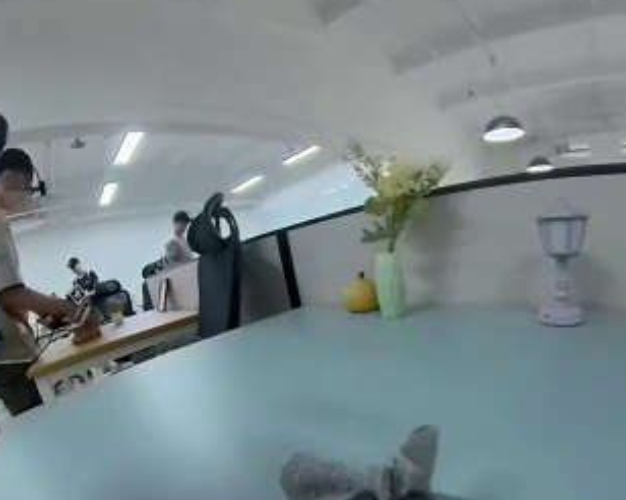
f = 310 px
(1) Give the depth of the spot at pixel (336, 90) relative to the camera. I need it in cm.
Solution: 377
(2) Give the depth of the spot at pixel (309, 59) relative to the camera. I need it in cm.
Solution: 355
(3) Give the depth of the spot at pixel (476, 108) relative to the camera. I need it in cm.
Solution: 479
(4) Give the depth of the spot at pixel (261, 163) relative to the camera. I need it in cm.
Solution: 571
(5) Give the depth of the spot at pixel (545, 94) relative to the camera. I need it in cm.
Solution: 407
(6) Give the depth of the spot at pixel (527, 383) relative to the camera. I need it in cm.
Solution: 22
